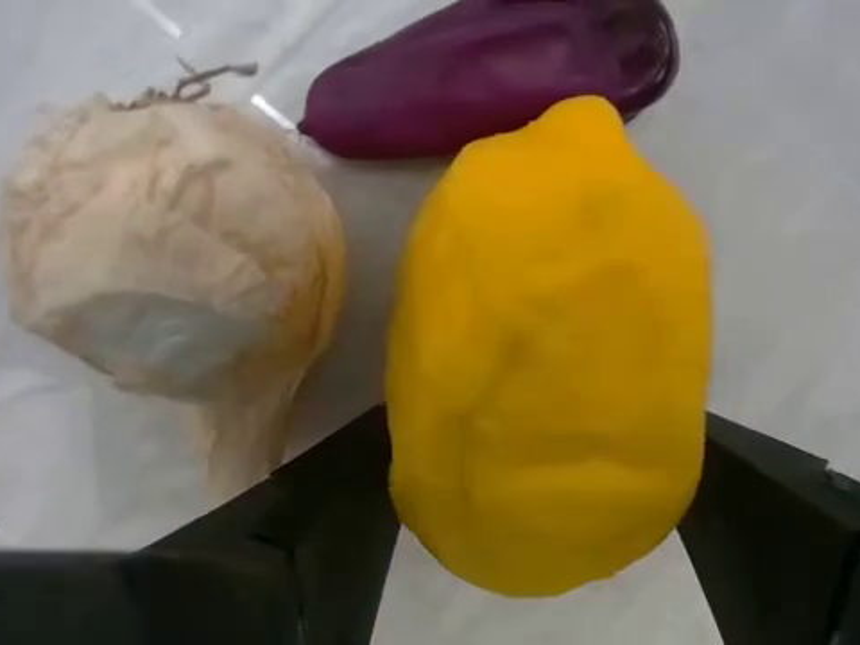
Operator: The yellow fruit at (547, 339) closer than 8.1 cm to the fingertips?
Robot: Yes
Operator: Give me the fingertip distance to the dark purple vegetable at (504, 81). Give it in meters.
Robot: 0.061 m
